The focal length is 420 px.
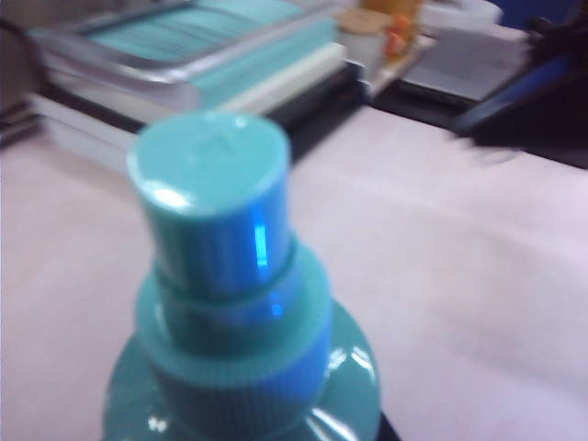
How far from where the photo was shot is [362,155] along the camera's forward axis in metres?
0.43

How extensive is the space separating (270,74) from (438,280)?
0.24 meters

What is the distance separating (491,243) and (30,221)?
354 mm

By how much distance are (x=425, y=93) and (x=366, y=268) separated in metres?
0.32

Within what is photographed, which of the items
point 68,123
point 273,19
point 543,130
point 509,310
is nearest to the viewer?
point 543,130

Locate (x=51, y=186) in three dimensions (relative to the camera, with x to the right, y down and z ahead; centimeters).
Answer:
(-20.5, -2.9, 34.4)

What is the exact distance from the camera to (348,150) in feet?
1.43

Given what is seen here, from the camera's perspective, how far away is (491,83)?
55.6 centimetres

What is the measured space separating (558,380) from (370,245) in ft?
0.47

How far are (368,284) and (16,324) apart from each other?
0.715ft

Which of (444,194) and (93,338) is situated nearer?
(93,338)

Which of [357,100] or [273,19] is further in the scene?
[357,100]

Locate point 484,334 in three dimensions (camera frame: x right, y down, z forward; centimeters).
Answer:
(11.6, 7.2, 26.6)

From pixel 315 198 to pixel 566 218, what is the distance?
22.5 cm

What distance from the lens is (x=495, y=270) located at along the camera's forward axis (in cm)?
31.3

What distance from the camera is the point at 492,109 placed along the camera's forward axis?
0.672 ft

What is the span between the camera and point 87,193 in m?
0.34

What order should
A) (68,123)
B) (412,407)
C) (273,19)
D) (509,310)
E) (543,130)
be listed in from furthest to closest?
(273,19) > (68,123) > (509,310) > (412,407) > (543,130)

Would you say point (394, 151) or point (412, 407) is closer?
point (412, 407)

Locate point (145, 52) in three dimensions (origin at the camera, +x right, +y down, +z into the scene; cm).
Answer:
(-11.9, -12.9, 32.0)

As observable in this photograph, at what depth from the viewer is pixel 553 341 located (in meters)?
0.27

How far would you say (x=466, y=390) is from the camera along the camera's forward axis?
0.23 m

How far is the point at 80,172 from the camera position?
362mm
